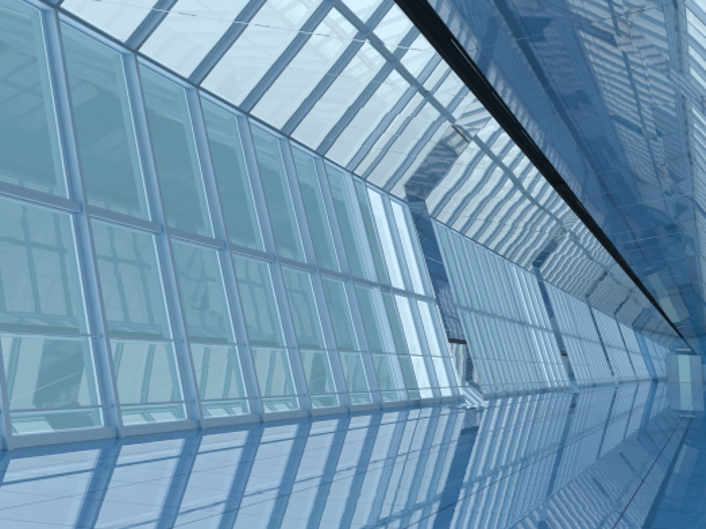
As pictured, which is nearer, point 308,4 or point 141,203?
point 308,4

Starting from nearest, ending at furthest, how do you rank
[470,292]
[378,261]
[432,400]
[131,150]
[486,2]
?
[486,2] → [432,400] → [131,150] → [378,261] → [470,292]

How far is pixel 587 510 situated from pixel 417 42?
4339 mm

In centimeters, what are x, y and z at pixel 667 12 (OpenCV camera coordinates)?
(285, -225, 1024)

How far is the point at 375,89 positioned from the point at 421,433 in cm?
426

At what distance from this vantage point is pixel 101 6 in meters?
11.9

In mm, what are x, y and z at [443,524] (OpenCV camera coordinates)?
(484, 1357, 6830)

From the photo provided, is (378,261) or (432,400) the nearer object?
(432,400)

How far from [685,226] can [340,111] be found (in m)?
12.9

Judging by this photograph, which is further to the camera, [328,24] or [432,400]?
[432,400]

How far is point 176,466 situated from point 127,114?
3135 cm

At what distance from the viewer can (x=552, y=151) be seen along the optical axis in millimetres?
15688

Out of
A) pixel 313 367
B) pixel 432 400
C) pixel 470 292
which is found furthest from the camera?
pixel 470 292

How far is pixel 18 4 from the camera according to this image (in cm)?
4344

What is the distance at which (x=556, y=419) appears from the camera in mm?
20687

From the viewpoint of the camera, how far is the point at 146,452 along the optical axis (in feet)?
33.9

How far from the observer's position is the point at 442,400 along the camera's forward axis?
23.7 metres

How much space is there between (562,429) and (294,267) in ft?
15.7

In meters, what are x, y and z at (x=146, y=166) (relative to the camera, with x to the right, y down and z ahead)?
(-2.56, -1.20, 14.28)

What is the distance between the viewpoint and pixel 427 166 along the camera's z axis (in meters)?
19.9

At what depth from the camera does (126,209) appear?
37.3m

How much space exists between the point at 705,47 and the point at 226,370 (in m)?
24.0

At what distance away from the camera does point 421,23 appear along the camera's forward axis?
10042mm
